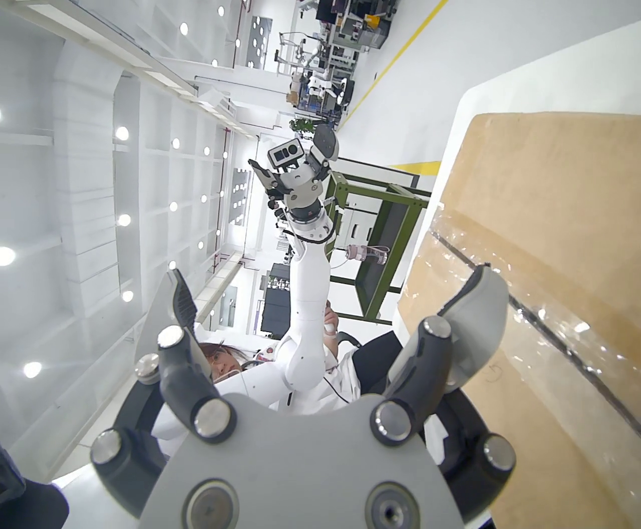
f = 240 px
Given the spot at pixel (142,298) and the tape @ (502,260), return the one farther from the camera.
The spot at pixel (142,298)
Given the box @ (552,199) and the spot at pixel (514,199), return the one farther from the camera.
The spot at pixel (514,199)
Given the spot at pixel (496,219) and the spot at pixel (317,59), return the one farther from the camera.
The spot at pixel (317,59)
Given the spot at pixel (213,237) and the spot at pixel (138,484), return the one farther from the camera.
The spot at pixel (213,237)
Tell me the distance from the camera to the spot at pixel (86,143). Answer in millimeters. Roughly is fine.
About 3656 millimeters
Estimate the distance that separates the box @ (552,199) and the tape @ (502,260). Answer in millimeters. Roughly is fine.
About 51 millimeters
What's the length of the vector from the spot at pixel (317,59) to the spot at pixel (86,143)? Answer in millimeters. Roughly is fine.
About 4592 millimeters
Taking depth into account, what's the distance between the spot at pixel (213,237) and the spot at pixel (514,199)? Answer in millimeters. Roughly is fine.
About 7872 millimeters
